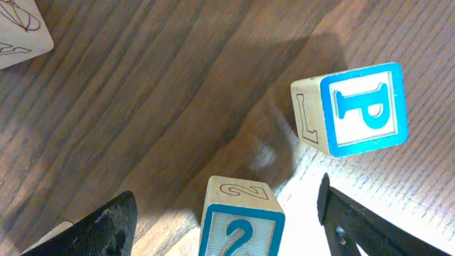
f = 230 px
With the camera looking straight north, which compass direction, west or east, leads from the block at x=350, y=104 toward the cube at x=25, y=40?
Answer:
west
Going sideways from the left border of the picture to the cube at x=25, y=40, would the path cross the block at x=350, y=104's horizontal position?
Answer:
no
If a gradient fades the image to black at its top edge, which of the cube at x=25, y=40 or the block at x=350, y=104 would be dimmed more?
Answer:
the cube
